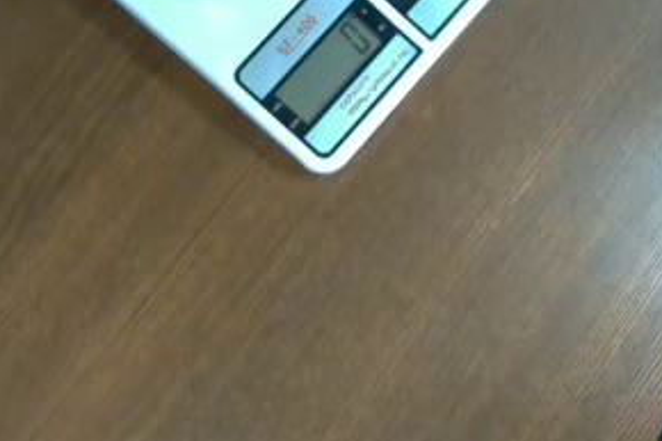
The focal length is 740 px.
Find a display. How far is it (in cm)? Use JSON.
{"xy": [350, 46], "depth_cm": 33.2}
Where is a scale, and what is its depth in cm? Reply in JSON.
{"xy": [313, 1], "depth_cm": 33.1}
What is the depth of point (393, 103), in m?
0.33
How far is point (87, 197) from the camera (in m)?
0.34
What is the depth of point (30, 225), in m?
0.33
